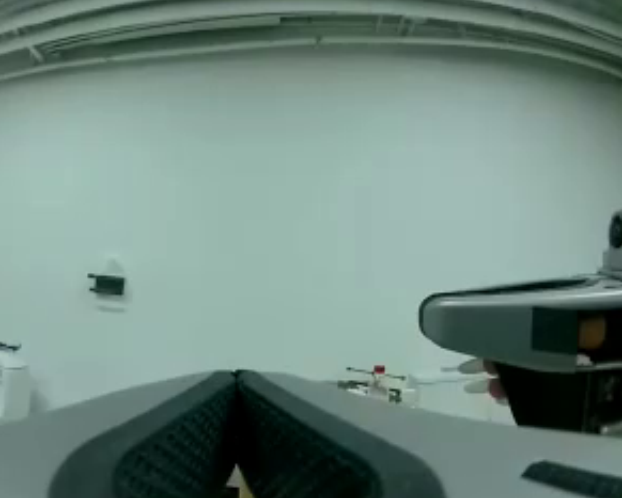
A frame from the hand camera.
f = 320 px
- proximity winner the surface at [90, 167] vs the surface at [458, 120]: the surface at [90, 167]
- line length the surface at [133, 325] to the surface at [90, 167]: 0.98 m
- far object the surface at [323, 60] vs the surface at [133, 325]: the surface at [323, 60]
